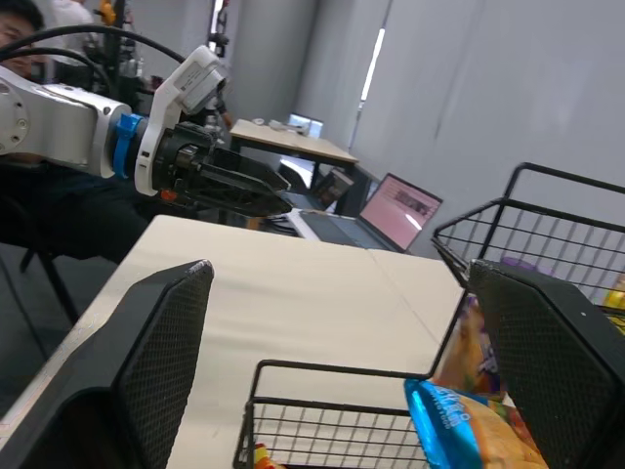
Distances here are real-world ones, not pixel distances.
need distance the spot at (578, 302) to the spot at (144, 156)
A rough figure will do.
0.31 metres.
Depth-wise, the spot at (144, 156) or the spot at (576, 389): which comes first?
The spot at (576, 389).
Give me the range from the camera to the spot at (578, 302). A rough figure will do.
0.07 metres.
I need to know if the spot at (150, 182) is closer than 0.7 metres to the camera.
Yes.
